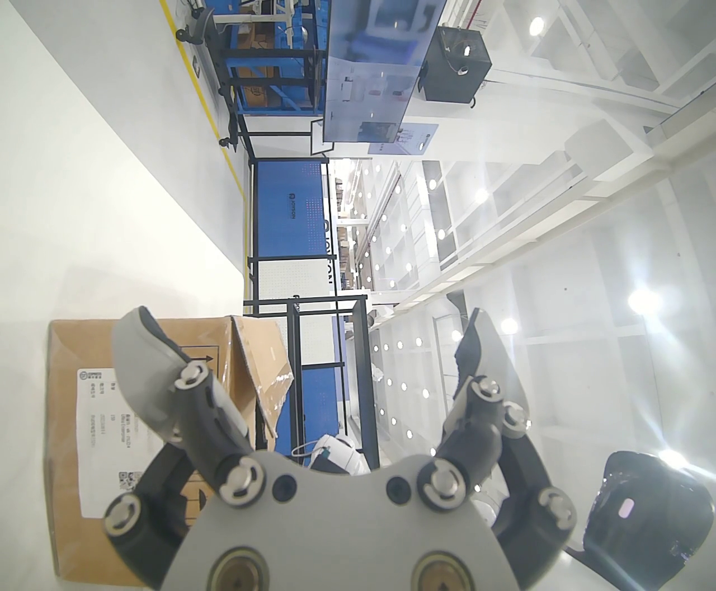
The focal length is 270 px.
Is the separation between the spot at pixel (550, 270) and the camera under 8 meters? Yes.
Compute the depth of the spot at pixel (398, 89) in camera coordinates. It's about 2.28 meters away.
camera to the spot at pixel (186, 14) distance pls Its depth is about 1.67 meters.
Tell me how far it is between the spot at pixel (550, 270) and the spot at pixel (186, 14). That's roughly 5.35 meters.
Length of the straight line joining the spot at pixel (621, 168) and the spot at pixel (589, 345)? approx 2.47 meters
